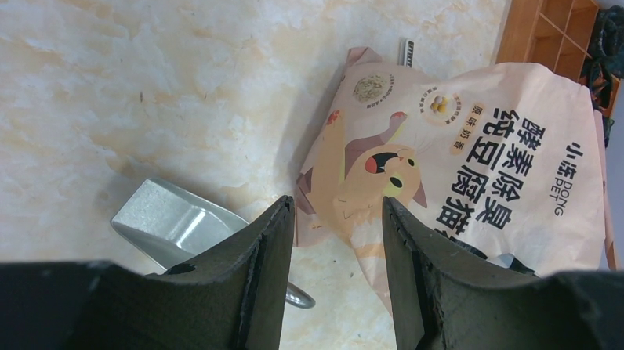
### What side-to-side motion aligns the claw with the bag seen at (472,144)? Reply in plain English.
The side-to-side move that centers the gripper on the bag seen at (472,144) is 116 millimeters to the right.

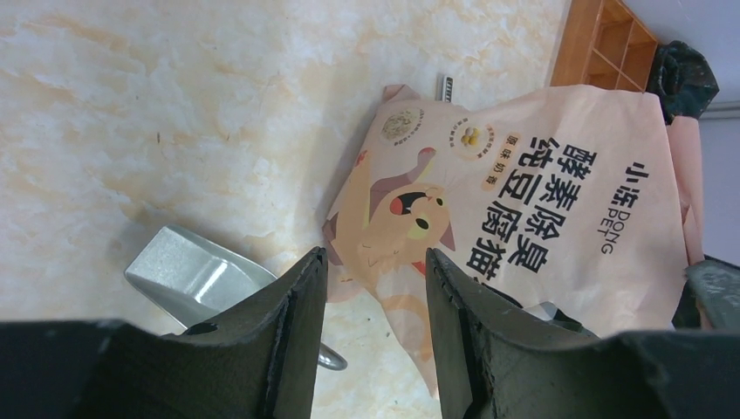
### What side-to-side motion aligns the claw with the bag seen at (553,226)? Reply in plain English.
The side-to-side move that centers the gripper on the bag seen at (553,226) is 120 millimeters to the right.

